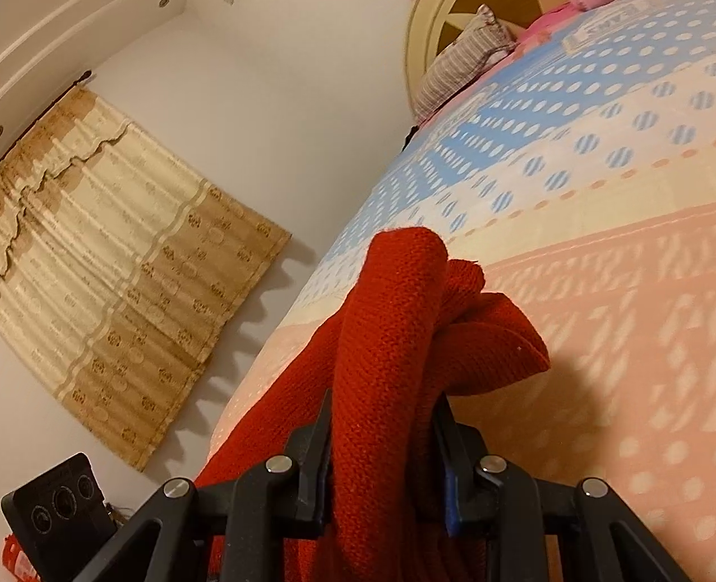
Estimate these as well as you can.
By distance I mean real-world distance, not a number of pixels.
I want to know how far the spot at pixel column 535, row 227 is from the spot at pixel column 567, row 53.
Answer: ~0.582 m
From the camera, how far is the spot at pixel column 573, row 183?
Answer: ~0.267 m
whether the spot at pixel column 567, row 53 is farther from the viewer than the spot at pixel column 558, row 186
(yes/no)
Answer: yes
